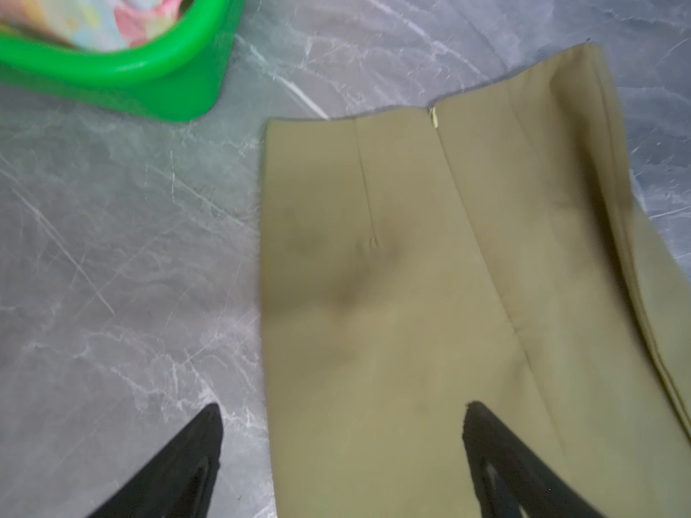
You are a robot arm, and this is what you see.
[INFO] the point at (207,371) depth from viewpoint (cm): 21.4
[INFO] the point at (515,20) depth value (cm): 29.0
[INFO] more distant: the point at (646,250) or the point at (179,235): point at (646,250)
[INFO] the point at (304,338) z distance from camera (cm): 22.3
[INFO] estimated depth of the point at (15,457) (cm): 19.5
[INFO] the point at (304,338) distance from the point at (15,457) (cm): 20.0
